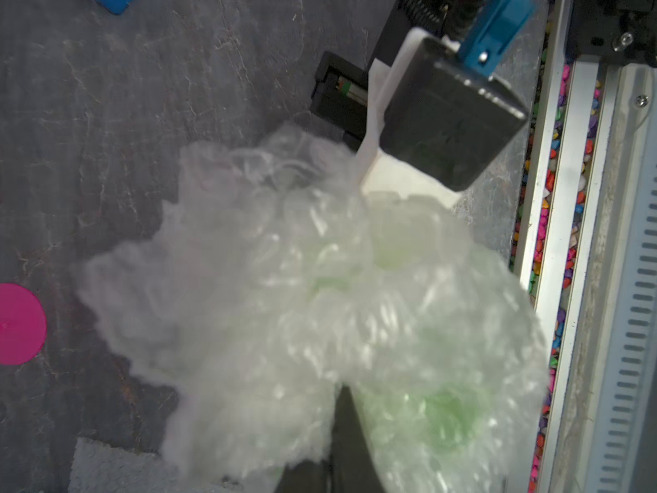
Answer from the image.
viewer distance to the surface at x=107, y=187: 0.25 m.
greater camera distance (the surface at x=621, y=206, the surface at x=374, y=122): The surface at x=621, y=206.
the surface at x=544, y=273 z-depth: 0.26 m.
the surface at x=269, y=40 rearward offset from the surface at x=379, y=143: 0.16 m.
